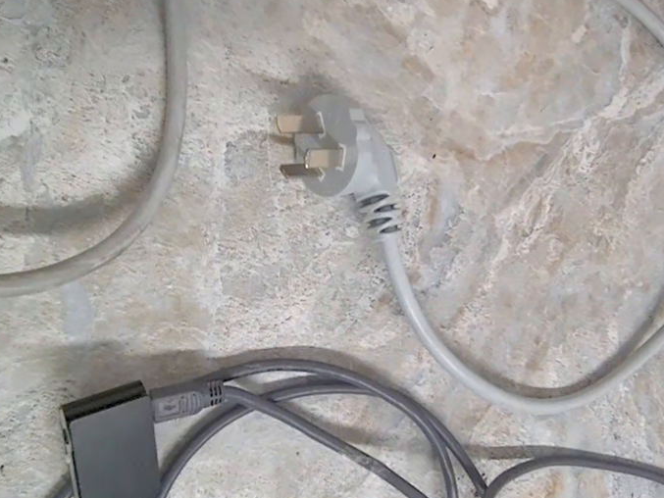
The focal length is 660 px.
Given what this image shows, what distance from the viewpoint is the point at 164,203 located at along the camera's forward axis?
0.225m

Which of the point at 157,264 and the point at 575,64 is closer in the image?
the point at 157,264

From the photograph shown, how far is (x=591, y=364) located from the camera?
327mm

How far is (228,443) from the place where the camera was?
24.7 cm

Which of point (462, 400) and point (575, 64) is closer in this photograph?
point (462, 400)

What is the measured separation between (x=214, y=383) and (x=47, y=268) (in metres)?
0.067

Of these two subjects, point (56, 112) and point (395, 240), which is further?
point (395, 240)

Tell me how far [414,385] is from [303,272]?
0.230 feet

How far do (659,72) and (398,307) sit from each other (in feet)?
0.626

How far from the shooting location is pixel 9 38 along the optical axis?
21.6 cm

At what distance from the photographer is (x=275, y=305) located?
255 mm

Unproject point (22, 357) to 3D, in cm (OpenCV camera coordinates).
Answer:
(-10.4, 3.5, 21.8)

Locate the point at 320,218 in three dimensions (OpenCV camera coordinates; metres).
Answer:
(-0.006, -0.011, 0.263)

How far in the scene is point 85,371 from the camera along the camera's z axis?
8.90 inches

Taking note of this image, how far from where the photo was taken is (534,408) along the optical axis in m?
0.299

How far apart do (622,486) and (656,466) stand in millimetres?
26

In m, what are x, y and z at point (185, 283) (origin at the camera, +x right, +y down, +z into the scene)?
(-0.054, 0.013, 0.241)

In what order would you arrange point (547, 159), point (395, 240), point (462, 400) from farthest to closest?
point (547, 159), point (462, 400), point (395, 240)

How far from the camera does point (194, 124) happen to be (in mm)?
242

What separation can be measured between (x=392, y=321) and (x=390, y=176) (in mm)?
59

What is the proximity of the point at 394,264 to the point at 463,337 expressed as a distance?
58 mm

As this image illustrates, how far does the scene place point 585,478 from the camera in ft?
1.063

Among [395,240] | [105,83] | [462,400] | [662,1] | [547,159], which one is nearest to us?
[105,83]
